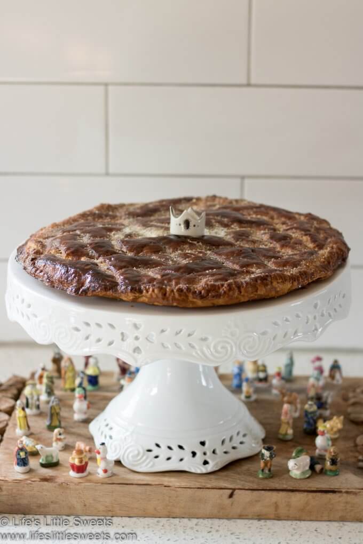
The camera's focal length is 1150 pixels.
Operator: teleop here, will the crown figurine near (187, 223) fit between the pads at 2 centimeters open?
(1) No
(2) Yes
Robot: 1
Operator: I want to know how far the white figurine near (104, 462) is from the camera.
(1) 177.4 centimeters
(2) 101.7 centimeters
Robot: 2
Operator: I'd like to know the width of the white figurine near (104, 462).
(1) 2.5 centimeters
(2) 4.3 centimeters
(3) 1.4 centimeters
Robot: 3
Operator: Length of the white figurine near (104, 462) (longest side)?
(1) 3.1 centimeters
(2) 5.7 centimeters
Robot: 1
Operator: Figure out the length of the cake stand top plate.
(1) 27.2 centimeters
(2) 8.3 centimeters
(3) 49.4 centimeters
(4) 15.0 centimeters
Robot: 1
